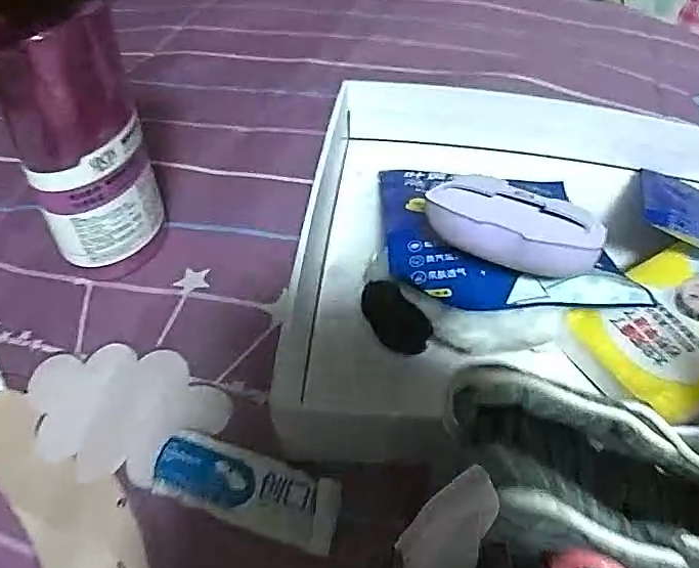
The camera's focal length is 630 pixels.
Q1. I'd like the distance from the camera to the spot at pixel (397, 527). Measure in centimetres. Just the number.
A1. 20

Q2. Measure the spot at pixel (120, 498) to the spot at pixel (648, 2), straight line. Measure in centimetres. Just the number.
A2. 56

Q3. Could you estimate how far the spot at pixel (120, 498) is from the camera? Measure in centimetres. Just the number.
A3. 22

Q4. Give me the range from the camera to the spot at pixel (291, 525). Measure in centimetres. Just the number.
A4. 21

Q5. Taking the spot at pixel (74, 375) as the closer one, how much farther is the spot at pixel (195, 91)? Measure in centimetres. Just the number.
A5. 14

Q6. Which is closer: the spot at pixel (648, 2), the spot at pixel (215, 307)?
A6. spot at pixel (215, 307)

